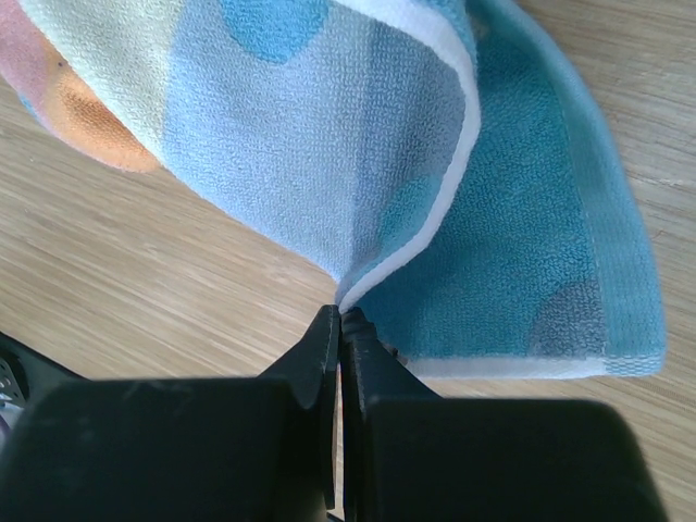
depth at the surface at <642, 309>	12.3 cm
sensor-to-surface at <643, 175> distance	11.8 cm
the surface at <228, 227> depth estimate	19.2 cm
